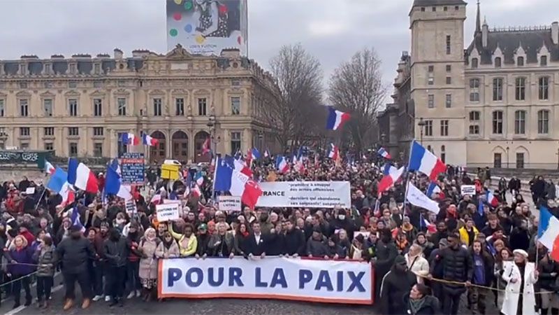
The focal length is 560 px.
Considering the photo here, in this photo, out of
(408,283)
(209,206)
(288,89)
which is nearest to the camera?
(408,283)

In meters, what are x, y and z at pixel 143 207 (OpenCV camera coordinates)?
(-4.13, 1.52, 17.08)

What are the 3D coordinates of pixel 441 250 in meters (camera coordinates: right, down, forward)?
(2.76, 1.57, 9.55)

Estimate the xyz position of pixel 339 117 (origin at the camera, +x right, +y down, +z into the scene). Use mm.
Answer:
(2809, -1834, 26125)

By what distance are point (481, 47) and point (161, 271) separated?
60.4 metres

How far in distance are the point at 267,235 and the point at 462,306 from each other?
3.91 metres

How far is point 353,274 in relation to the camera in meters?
10.2

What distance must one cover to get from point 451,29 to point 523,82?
985 cm

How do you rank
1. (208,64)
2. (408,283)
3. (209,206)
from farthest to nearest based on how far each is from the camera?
(208,64)
(209,206)
(408,283)

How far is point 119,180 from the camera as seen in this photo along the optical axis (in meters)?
14.4

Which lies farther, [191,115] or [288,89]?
[191,115]

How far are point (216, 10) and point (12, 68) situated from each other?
1140 inches

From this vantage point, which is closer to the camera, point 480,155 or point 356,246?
point 356,246

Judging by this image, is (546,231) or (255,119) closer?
(546,231)

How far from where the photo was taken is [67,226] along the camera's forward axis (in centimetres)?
1128

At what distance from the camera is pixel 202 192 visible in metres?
23.1

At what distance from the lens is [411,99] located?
211ft

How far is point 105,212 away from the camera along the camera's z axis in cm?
1424

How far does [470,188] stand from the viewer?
718 inches

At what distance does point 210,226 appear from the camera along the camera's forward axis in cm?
1140

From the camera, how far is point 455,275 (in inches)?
371

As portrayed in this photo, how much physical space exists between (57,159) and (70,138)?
63.0 ft

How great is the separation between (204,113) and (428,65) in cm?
2888
